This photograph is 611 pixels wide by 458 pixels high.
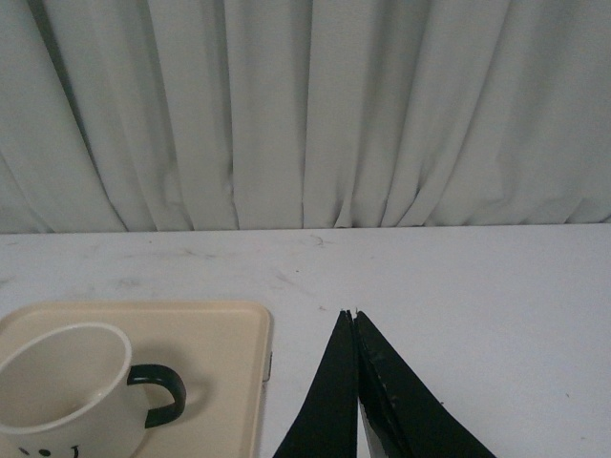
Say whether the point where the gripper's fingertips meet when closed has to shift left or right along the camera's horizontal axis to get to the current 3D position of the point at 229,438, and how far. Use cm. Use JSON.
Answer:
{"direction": "left", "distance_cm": 7.2}

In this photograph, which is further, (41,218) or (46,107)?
(41,218)

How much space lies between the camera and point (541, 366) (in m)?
0.379

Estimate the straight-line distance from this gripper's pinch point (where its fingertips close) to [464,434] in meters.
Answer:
0.044

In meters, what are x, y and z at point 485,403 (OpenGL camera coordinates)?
(0.166, -0.156, -0.347)

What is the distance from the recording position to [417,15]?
1.343 feet

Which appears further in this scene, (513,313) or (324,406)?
(513,313)

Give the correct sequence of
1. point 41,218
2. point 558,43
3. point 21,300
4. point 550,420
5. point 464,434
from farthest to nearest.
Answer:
1. point 41,218
2. point 21,300
3. point 558,43
4. point 550,420
5. point 464,434

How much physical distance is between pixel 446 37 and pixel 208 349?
41.6 cm

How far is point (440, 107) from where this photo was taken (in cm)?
45.3

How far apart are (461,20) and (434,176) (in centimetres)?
19.1

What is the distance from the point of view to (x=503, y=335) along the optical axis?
0.415m

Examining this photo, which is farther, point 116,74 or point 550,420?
point 116,74

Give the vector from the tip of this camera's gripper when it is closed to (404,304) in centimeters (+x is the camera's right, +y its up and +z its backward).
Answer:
(11.0, -6.3, -35.5)

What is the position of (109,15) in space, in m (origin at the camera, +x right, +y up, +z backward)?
(-0.199, 0.221, -0.381)

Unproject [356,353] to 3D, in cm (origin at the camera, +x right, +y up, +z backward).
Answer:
(1.1, -2.5, -8.0)

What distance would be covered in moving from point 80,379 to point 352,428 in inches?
12.92

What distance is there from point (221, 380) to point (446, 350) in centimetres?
23.3

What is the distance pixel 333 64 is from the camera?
415 mm

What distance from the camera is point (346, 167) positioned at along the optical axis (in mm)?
503

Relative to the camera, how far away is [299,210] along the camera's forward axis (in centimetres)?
55.7

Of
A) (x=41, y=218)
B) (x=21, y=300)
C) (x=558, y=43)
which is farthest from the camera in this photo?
(x=41, y=218)

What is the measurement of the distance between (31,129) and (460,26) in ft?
1.654

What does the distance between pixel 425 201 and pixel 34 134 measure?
515 mm

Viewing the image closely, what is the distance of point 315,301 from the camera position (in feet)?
1.502

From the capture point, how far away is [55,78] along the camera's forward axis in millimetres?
424

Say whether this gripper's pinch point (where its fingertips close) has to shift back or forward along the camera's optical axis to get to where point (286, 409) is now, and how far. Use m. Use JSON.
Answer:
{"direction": "forward", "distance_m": 0.239}
